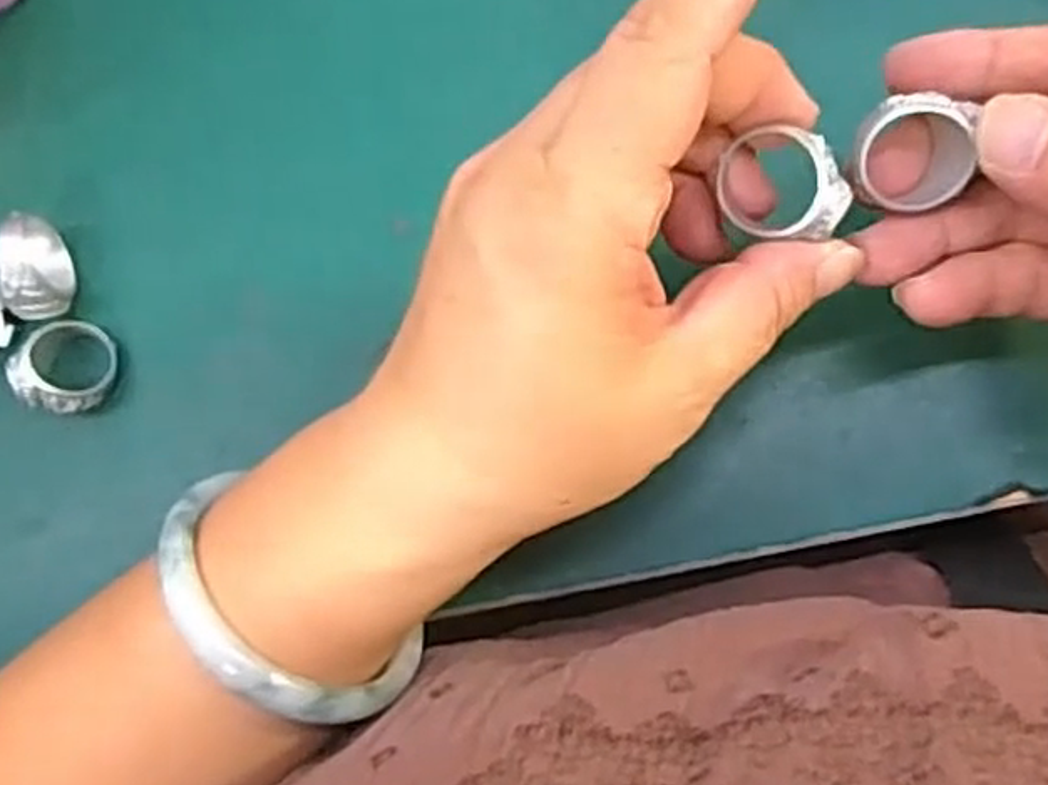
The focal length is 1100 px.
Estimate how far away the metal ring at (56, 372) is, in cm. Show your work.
Edge pixels: (4, 366), (123, 366)
Actual size ≈ 3.3 cm
Size in the image = 123 - 4 = 119 px
Depth = focal length · actual size / size in the image = 1100 · 3.3 / 119 = 30.5 cm
